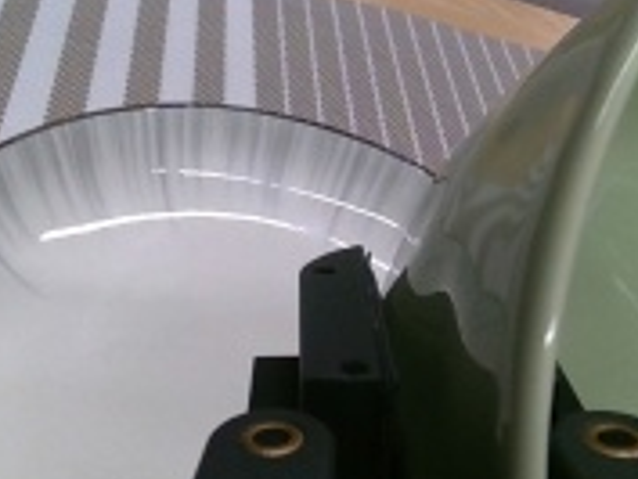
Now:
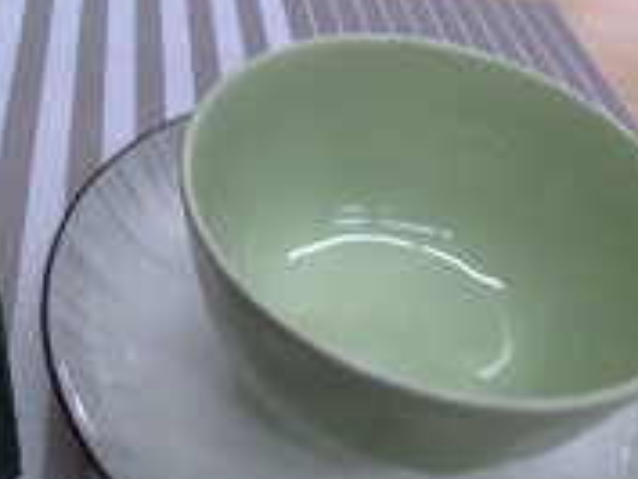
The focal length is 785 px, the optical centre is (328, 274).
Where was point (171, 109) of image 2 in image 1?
[94, 100]
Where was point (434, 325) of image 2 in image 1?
hidden
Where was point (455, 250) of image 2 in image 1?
hidden
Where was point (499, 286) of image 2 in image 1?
hidden
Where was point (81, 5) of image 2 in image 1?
out of view
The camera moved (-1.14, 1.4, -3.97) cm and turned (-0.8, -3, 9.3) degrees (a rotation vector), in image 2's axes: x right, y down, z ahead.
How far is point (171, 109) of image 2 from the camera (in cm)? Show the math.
Same point in image 1: (94, 100)
Lens distortion: small
Without the rotation = (94, 100) rotated by (0.8, 3, -9.3) degrees = (112, 128)
Shift in x = 112 - 171 = -59 px
Pixels from centre = 112 - 328 = -216 px
Depth = (focal length × move right - pixels from centre × move ahead) / shift = (785 × (-1.14) - (-216) × (-3.97)) / (-59) = (-894.9 - 857.52) / (-59) = -1752.42 / (-59) = 29.7 cm
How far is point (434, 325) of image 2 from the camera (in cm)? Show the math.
Same point in image 1: hidden, so can't triangulate
Estimated depth ≈ 23.7 cm
